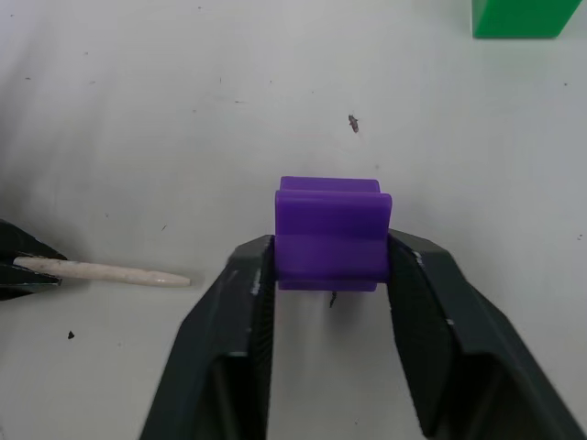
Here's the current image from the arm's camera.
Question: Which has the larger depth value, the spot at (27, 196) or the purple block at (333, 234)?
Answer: The spot at (27, 196)

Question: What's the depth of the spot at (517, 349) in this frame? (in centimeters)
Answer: 6.2 cm

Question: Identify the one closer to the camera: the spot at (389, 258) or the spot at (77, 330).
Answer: The spot at (389, 258)

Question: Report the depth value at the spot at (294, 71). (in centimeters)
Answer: 14.8 cm

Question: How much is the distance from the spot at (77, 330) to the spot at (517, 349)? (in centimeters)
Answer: 12.4 cm

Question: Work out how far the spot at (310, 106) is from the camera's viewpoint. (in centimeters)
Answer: 14.0 cm

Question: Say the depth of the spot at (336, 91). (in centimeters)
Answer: 14.2 cm

